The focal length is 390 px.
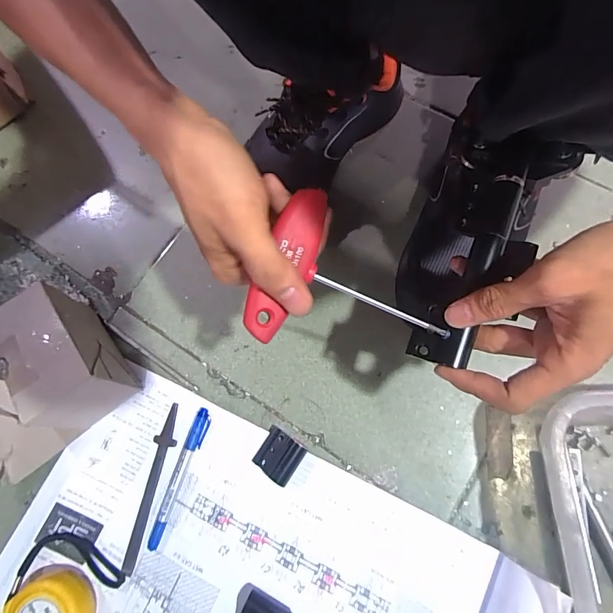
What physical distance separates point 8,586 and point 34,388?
18.6 centimetres

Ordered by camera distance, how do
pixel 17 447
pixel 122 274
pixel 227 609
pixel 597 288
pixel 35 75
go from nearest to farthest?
pixel 597 288 → pixel 227 609 → pixel 17 447 → pixel 122 274 → pixel 35 75

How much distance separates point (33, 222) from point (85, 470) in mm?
298

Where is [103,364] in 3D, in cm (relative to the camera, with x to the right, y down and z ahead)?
(-18.0, 5.1, 35.0)

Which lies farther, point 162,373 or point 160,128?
point 162,373

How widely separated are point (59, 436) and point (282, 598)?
25.8cm

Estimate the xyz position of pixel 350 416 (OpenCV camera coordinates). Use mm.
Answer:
(44, 108, 388)

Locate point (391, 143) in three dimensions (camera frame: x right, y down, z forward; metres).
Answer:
(0.101, -0.195, 0.470)

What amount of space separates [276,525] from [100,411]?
0.198 metres

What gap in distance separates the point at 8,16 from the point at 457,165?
334 millimetres

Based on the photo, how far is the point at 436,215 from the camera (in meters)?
0.366

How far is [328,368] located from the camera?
40.3 cm

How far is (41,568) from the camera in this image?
1.167ft

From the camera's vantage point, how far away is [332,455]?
1.240ft

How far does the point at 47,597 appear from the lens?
0.323m

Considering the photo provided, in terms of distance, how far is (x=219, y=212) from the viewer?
20.3cm

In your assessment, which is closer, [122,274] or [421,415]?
[421,415]

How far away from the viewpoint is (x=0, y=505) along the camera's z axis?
374mm

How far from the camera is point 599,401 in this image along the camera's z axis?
300 millimetres

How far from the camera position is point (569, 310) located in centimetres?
21.1

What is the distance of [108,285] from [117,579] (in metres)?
0.288

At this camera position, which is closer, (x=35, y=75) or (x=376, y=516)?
(x=376, y=516)

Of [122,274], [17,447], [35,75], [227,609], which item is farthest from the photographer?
[35,75]
